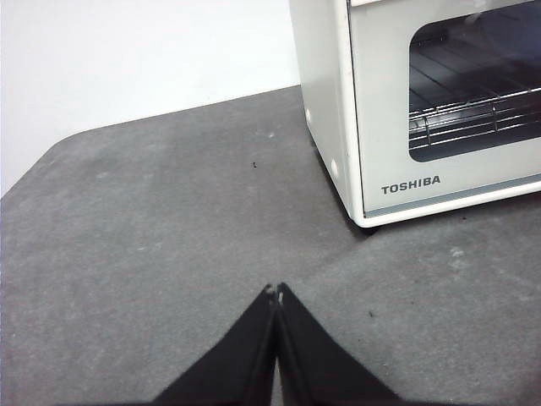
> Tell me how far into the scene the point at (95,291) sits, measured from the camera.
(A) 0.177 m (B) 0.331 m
B
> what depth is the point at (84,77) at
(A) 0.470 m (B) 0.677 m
B
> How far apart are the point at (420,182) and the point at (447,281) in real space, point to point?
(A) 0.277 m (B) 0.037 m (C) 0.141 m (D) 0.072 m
D
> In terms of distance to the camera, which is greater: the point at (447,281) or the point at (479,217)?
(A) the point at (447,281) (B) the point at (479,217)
B
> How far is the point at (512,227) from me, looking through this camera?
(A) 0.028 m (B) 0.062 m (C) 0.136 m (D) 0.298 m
D
